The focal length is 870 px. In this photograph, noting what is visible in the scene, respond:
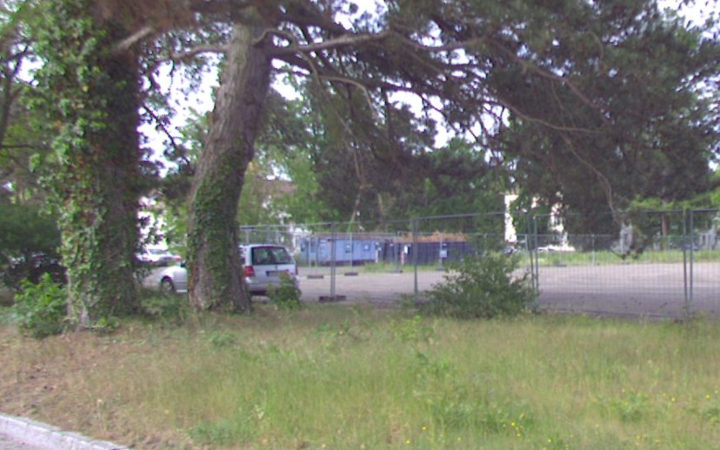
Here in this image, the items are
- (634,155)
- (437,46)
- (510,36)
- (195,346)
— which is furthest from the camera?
(437,46)

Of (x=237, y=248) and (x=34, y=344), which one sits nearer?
(x=34, y=344)

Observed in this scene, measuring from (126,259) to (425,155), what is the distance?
941 cm

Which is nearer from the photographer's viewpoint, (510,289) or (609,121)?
(609,121)

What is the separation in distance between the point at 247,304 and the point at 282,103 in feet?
24.5

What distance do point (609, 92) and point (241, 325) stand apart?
6011mm

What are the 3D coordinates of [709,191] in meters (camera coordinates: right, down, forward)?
(5.24, -0.49, 12.45)

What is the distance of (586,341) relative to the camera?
914cm

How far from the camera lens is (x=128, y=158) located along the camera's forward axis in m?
12.3

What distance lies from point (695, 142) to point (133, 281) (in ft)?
25.4

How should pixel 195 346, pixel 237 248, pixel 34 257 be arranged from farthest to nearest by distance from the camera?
pixel 34 257
pixel 237 248
pixel 195 346

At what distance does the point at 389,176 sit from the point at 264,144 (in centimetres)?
412

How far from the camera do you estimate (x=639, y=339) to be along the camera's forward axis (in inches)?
373

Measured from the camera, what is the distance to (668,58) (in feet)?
33.2

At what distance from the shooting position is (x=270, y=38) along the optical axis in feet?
48.2

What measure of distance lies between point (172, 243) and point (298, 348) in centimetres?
1303

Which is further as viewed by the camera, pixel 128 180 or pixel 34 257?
pixel 34 257

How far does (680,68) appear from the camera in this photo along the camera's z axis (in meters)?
10.2

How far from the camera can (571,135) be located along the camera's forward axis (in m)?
12.5

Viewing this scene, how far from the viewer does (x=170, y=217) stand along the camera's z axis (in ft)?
67.8

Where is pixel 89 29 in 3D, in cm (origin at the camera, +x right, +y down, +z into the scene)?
(-335, -241, 1177)

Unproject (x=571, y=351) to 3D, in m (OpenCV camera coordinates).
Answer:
(2.17, 1.26, 8.69)

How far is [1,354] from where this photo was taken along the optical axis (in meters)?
10.2
